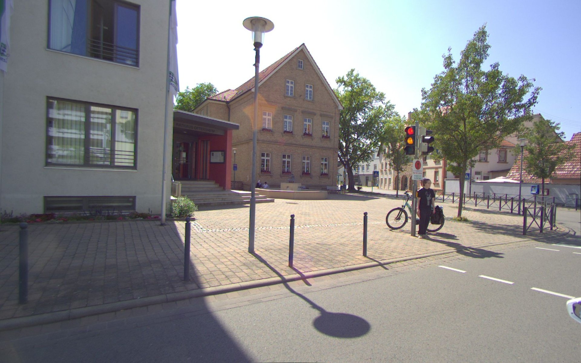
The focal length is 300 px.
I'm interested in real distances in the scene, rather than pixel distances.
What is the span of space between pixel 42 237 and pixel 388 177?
6316cm

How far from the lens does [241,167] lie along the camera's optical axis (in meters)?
31.6

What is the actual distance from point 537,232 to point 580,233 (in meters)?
2.08

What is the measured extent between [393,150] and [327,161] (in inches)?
292

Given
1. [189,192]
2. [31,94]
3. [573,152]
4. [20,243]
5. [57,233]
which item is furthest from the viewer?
[573,152]

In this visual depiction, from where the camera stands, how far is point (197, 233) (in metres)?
7.49

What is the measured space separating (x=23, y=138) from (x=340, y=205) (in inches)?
523

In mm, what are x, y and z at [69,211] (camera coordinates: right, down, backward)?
(-6134, 727, -8192)

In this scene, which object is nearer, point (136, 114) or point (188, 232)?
point (188, 232)

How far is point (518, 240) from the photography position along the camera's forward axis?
845cm

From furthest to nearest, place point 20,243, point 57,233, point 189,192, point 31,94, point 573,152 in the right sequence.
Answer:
point 573,152 → point 189,192 → point 31,94 → point 57,233 → point 20,243

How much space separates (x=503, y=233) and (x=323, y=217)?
5889mm

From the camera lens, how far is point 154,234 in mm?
7041

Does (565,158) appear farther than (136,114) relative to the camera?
Yes

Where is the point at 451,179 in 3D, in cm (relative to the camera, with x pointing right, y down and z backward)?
(2172, -58, -4063)

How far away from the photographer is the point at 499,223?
12136 millimetres

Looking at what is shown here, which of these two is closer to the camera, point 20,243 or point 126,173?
point 20,243

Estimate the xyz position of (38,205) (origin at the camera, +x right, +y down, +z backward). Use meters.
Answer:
(-7.28, 0.60, -8.54)

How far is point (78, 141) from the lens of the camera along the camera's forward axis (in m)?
9.37

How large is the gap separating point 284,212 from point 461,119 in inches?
343

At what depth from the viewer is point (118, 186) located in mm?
9577

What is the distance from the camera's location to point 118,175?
9.58 meters

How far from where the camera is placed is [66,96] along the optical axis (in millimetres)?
8835
